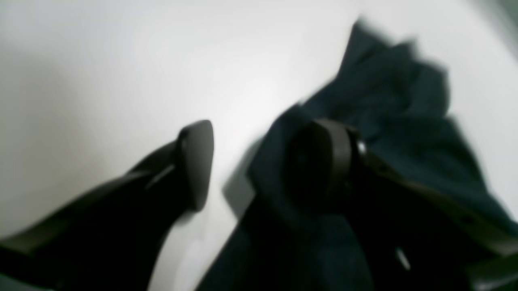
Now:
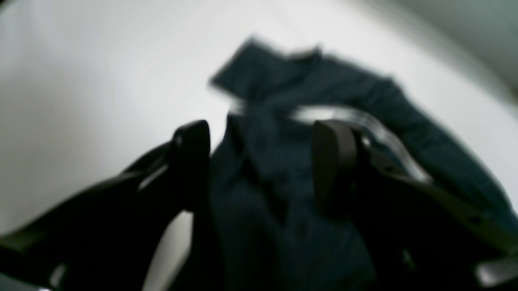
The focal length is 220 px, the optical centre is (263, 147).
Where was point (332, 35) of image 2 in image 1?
[403, 15]
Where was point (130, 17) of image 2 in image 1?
out of view
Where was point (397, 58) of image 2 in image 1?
[486, 57]
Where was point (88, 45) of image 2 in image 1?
[25, 24]
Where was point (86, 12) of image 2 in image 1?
out of view
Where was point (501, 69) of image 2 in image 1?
out of view
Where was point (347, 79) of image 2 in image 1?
[420, 94]
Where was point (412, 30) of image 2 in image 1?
[507, 13]
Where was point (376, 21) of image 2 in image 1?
out of view
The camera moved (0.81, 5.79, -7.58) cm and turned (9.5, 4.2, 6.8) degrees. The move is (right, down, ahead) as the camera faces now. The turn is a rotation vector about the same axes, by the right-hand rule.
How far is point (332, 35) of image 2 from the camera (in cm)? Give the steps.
Match in image 1: (403, 15)
Lens distortion: small
Without the rotation = (403, 15) rotated by (-9.5, -4.2, -6.8) degrees = (359, 52)
Shift in x = 359 − 332 = 27 px
Pixels from centre = 359 − 263 = 96 px
Depth = (focal length × move right − pixels from centre × move ahead) ÷ shift = (220 × 0.81 − 96 × (-7.58)) ÷ 27 = (178.2 − (-727.68)) ÷ 27 = 905.88 ÷ 27 = 33.6 cm
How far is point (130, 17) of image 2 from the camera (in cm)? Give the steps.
Match in image 1: out of view, so can't triangulate
Depth ≈ 22.3 cm
